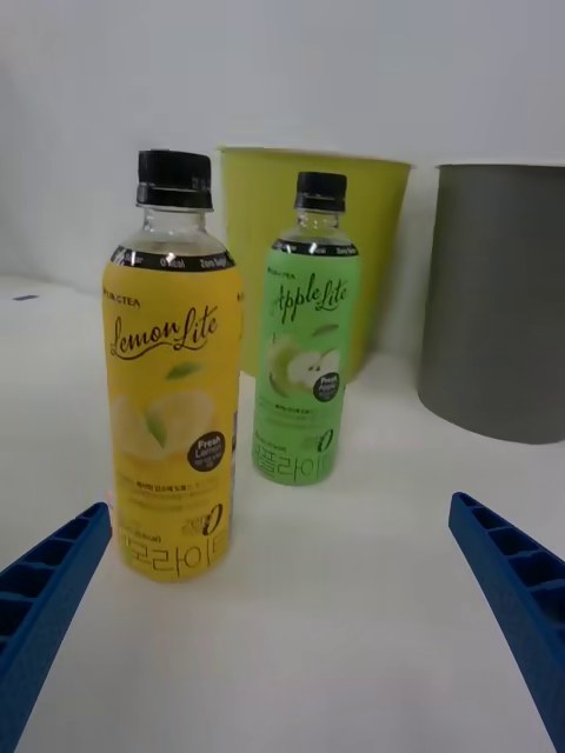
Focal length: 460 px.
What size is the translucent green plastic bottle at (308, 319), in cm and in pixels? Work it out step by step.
Physical size ≈ 20.5 cm
Edge pixels: (293, 483), (322, 173)
Apparent size = √((322 - 293)² + (483 - 173)²) = 311 px
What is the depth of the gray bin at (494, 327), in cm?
39.5
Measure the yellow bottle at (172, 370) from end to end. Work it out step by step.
Physical size ≈ 20.4 cm
Edge pixels: (172, 152), (172, 580)
Apparent size = 580 - 152 = 428 px
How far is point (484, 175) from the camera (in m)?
0.359
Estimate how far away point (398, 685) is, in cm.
20.3
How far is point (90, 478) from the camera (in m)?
0.322
